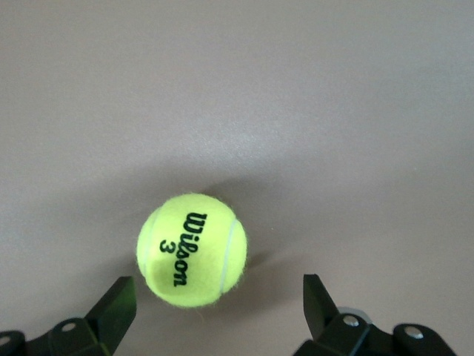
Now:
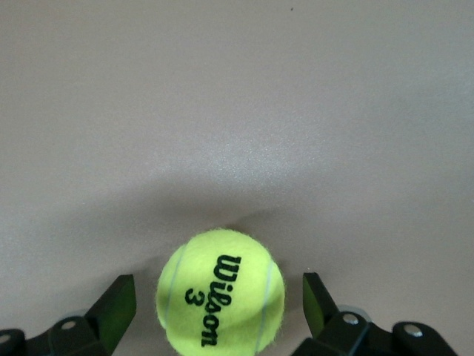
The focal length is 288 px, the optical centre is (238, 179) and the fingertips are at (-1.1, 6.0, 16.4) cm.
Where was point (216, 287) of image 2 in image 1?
[185, 238]
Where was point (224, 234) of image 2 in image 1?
[194, 197]
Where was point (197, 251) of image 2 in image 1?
[170, 210]
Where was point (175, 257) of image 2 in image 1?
[151, 217]
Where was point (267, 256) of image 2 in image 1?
[231, 214]
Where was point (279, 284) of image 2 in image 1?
[241, 237]
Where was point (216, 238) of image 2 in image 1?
[187, 199]
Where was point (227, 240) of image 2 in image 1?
[196, 201]
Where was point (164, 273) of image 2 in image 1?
[142, 230]
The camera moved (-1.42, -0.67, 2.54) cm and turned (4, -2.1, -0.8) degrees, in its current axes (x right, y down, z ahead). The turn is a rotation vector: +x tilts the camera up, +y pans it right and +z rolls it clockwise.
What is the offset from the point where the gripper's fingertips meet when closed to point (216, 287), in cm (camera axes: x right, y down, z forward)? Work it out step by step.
Match in image 1: (185, 238)
Lens distortion: small
Without the rotation = (185, 238) rotated by (-4, 2.1, 0.8) degrees = (194, 258)
Disparity in y = 258 - 287 = -29 px
Pixels from centre = 258 - 179 = 79 px
Depth = (focal length × move down - pixels from centre × move ahead) / disparity = (288 × (-0.67) - 79 × 2.54) / (-29) = (-192.96 - 200.66) / (-29) = -393.62 / (-29) = 13.6 cm
Right of the camera = (x - centre x) × depth / focal length = (216 - 238) × 13.6 / 288 = -1.0 cm
Down from the camera = (y - centre y) × depth / focal length = (287 - 179) × 13.6 / 288 = 5.1 cm
From the fingertips = (right, down, depth) - fingertips = (-1.0, 5.1, 13.6) - (-1.1, 6.0, 16.4) = (0.1, -0.9, -2.8) cm
Would the fingertips close on that exact spot? maybe
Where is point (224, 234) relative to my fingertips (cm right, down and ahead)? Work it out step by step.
Match in image 1: (194, 197)
Lens distortion: small
Without the rotation = (194, 197) rotated by (-4, 2.1, 0.8) degrees = (204, 217)
Disparity in x = 204 - 224 = -20 px
Pixels from centre = 204 - 238 = -34 px
Depth = (focal length × move right - pixels from centre × move ahead) / disparity = (288 × (-1.42) - (-34) × 2.54) / (-20) = (-408.96 - (-86.36)) / (-20) = -322.6 / (-20) = 16.1 cm
Right of the camera = (x - centre x) × depth / focal length = (224 - 238) × 16.1 / 288 = -0.8 cm
Down from the camera = (y - centre y) × depth / focal length = (234 - 179) × 16.1 / 288 = 3.1 cm
From the fingertips = (right, down, depth) - fingertips = (-0.8, 3.1, 16.1) - (-1.1, 6.0, 16.4) = (0.3, -2.9, -0.3) cm
Would the fingertips close on that exact spot? no
